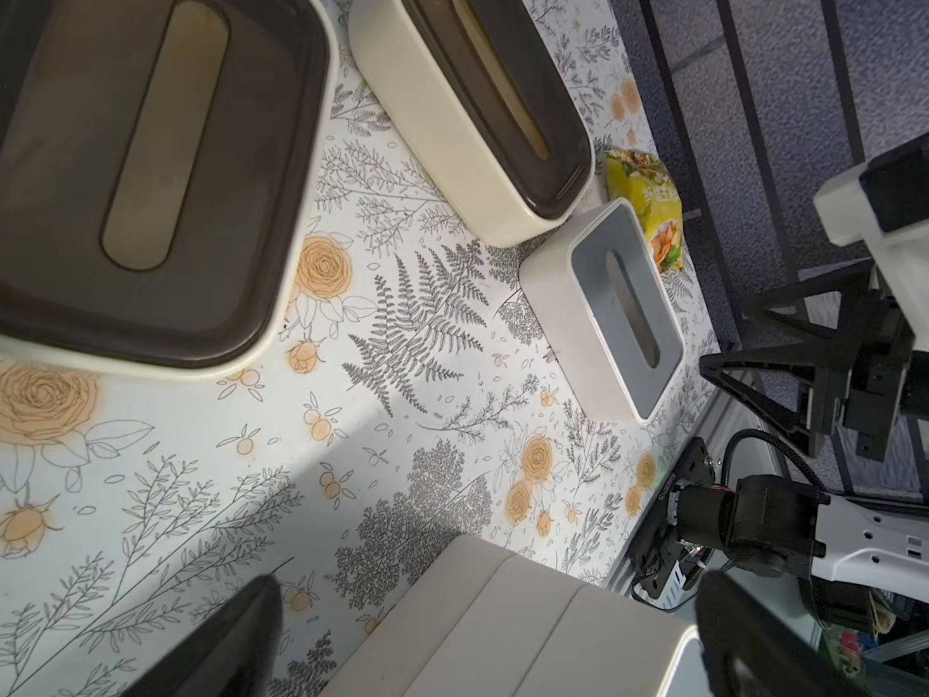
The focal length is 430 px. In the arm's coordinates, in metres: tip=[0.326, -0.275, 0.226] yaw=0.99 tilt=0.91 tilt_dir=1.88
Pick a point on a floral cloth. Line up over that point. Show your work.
Floral cloth: at (78, 505)
Where the gripper would land: (266, 495)
Offset right in the image ≈ -0.082 m
Offset up in the image ≈ 0.003 m
Image right, in the arm's axes = (cos(yaw), sin(yaw)) = (cos(0.99), sin(0.99)) = (0.549, 0.836)
Image up, in the arm's axes = (-sin(yaw), cos(yaw)) = (-0.836, 0.549)
Move = offset right * image right + offset up * image up = -0.082 * (0.549, 0.836) + 0.003 * (-0.836, 0.549) = (-0.048, -0.067) m
Goal = tip + move = (0.326, -0.275) + (-0.048, -0.067) = (0.278, -0.342) m
Length of the move = sqrt((-0.048)^2 + (-0.067)^2) = 0.082 m
Lined up before the move (within 0.02 m)? 0.082 >= 0.02, so no
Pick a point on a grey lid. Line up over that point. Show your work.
Grey lid: at (107, 204)
Where the gripper would land: (266, 495)
Offset right in the image ≈ -0.082 m
Offset up in the image ≈ 0.115 m
Image right, in the arm's axes = (cos(yaw), sin(yaw)) = (cos(0.99), sin(0.99)) = (0.549, 0.836)
Image up, in the arm's axes = (-sin(yaw), cos(yaw)) = (-0.836, 0.549)
Move = offset right * image right + offset up * image up = -0.082 * (0.549, 0.836) + 0.115 * (-0.836, 0.549) = (-0.141, -0.005) m
Goal = tip + move = (0.326, -0.275) + (-0.141, -0.005) = (0.185, -0.280) m
Length of the move = sqrt((-0.141)^2 + (-0.005)^2) = 0.141 m
Lined up before the move (within 0.02 m)? 0.141 >= 0.02, so no
